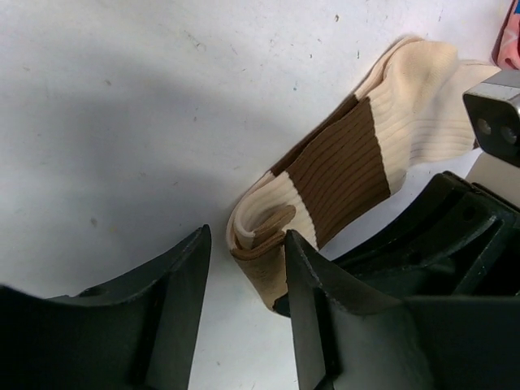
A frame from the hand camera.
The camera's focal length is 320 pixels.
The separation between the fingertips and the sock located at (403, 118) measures 0.14 meters.
